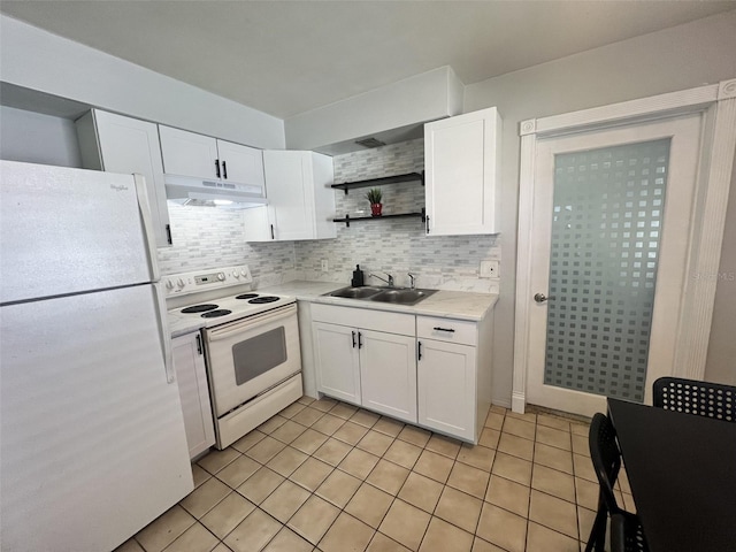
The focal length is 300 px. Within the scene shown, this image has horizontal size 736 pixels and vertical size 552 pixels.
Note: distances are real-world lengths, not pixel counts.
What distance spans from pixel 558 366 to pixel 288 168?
2.70 meters

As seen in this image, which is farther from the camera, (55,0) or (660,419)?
(55,0)

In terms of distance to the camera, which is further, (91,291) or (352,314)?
(352,314)

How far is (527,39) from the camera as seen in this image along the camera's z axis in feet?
5.47

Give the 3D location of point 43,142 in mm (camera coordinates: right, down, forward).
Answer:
(-1860, -767, 1705)

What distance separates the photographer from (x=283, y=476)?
1792 millimetres

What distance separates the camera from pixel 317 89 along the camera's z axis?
2158 millimetres

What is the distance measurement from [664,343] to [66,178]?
3.24m

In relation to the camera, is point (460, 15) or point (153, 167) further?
point (153, 167)

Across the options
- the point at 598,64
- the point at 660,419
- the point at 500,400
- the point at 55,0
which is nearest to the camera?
the point at 660,419

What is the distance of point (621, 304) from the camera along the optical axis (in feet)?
6.41

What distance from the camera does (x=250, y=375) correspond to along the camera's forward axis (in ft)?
7.09

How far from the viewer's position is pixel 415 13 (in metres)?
1.43

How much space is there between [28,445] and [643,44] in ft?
11.3

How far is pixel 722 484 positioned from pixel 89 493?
223 centimetres

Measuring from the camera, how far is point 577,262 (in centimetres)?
203

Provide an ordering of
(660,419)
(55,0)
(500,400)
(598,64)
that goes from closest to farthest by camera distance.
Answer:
(660,419)
(55,0)
(598,64)
(500,400)

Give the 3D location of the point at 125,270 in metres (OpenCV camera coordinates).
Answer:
(-1.08, -0.02, 1.33)

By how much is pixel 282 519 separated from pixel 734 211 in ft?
9.41

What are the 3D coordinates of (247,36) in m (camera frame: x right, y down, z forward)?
(-0.63, -1.26, 1.57)

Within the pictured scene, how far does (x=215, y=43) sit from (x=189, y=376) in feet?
6.24

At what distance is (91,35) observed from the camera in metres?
1.50

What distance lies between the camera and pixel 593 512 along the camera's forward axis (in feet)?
4.86
